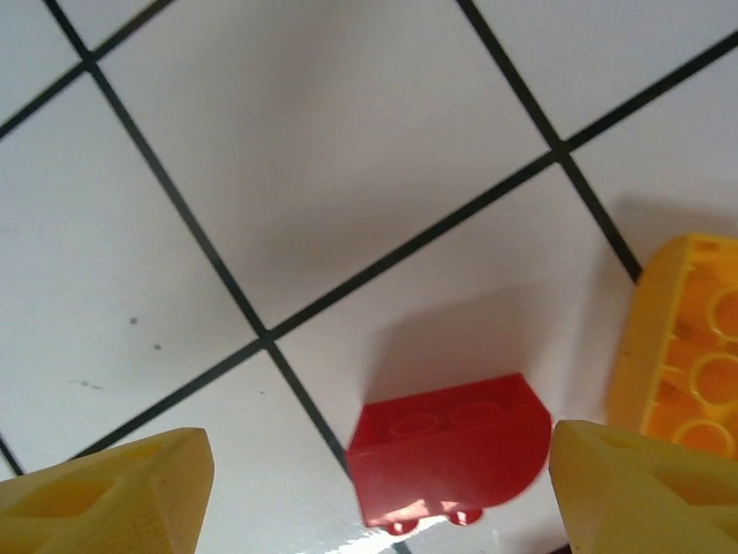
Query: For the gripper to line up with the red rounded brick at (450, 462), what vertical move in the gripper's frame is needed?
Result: 0.6in down
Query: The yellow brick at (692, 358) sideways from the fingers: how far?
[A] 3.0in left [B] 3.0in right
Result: B
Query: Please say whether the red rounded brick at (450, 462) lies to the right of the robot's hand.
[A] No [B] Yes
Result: B
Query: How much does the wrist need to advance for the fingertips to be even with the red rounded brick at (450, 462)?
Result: 0.4in
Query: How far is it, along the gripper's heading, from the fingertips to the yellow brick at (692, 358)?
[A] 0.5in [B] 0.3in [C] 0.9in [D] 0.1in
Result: C
